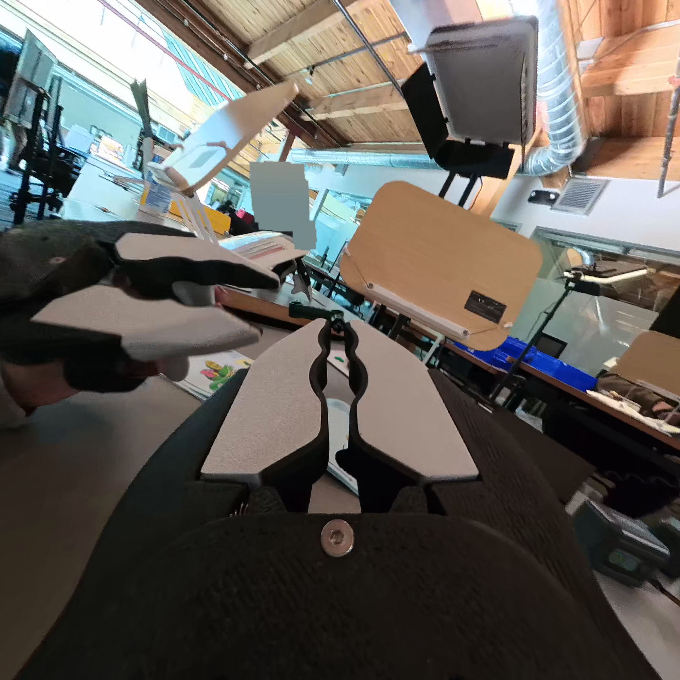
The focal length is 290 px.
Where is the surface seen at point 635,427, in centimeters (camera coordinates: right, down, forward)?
(134.7, 39.9, 130.0)

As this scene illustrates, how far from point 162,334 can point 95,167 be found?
2.414 meters

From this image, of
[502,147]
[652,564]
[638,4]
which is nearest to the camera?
[652,564]

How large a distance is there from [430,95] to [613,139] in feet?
13.368

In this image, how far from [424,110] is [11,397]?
868 mm

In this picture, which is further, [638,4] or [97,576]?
[638,4]

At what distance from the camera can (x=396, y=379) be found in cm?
9.1

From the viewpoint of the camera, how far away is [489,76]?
1.864 feet

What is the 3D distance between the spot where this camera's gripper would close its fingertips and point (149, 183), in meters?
1.142

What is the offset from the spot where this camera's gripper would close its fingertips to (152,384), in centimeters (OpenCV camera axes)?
(-17.7, 5.0, 12.5)

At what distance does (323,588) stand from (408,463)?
0.100 ft

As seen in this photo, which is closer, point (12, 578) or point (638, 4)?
point (12, 578)

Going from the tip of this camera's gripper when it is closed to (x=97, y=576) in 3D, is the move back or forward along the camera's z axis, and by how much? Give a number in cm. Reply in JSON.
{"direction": "back", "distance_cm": 9.6}

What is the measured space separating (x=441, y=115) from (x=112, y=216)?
781 millimetres

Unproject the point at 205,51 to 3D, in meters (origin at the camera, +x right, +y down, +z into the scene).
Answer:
(-2.149, -4.600, 4.550)

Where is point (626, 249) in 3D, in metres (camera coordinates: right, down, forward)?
(3.084, -0.975, 3.073)

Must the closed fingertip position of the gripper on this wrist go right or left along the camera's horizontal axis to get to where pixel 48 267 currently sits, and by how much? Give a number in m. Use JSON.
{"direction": "left", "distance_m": 0.137}

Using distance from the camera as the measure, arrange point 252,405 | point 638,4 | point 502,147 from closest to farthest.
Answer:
1. point 252,405
2. point 502,147
3. point 638,4

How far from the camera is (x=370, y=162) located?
4707 mm

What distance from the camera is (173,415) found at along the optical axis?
24.5 cm

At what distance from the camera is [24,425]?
0.591 feet

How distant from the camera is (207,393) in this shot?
11.30 inches

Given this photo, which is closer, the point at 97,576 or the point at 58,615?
the point at 97,576

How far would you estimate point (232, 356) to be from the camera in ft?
1.276

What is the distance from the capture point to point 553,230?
3455 mm

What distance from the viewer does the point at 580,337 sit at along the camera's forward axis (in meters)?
3.248

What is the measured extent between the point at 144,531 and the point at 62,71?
23.602ft
